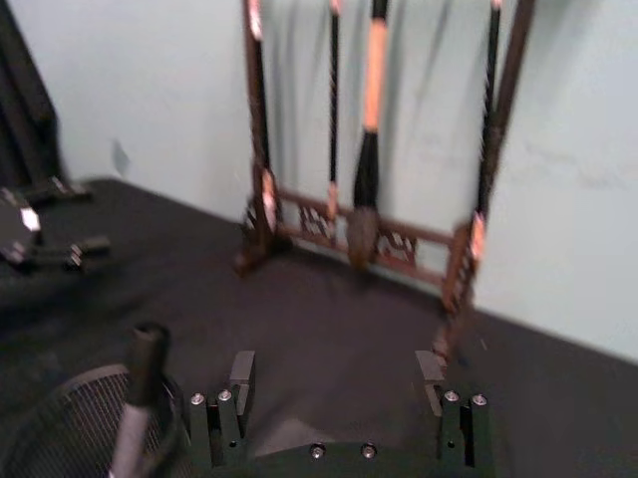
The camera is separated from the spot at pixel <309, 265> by 506 millimeters.
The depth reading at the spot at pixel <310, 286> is 468 millimeters.
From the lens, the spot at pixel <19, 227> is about 331 millimeters away.
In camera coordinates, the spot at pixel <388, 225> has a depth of 390 millimeters.
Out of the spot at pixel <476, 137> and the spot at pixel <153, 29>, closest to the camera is the spot at pixel <476, 137>.
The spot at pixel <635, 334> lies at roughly 345 millimeters from the camera.
